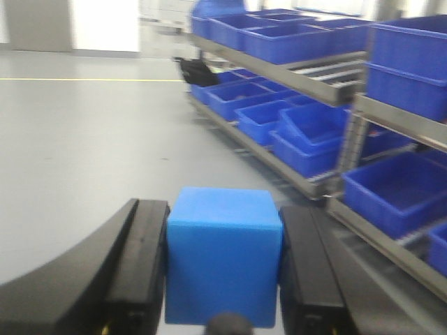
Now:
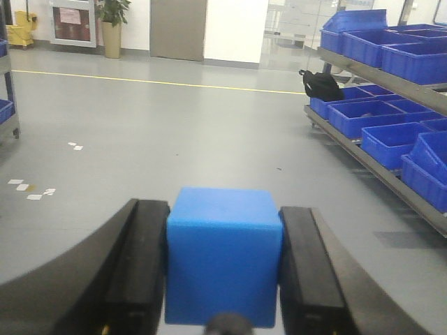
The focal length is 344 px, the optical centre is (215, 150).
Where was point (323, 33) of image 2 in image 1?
[191, 19]
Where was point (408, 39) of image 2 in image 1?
[265, 23]
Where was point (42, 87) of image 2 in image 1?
out of view
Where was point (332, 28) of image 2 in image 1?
[198, 14]
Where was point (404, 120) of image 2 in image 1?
[271, 99]
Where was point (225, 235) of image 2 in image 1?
moved
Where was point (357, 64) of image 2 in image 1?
[225, 48]
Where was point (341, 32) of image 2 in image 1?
[206, 17]
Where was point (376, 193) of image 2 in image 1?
[256, 168]
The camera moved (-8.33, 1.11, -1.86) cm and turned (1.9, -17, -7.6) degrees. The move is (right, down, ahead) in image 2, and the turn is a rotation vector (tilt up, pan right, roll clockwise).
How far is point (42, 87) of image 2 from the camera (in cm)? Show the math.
Match in image 1: out of view, so can't triangulate
Depth ≈ 351.8 cm
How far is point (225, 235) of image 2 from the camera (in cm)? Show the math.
Match in image 1: it moved, so can't triangulate
Depth ≈ 10.0 cm
